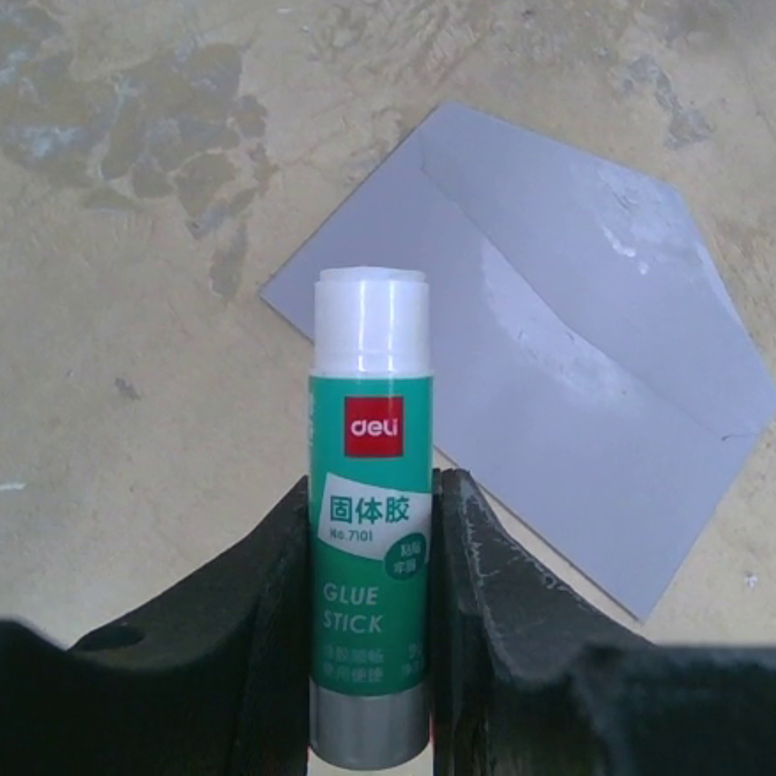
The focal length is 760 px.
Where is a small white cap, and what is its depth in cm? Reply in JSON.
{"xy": [370, 297], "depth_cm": 11.1}
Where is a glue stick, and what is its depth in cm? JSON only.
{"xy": [370, 379], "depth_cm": 11.0}
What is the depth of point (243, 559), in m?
0.098
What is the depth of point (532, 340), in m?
0.344
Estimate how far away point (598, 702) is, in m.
0.037
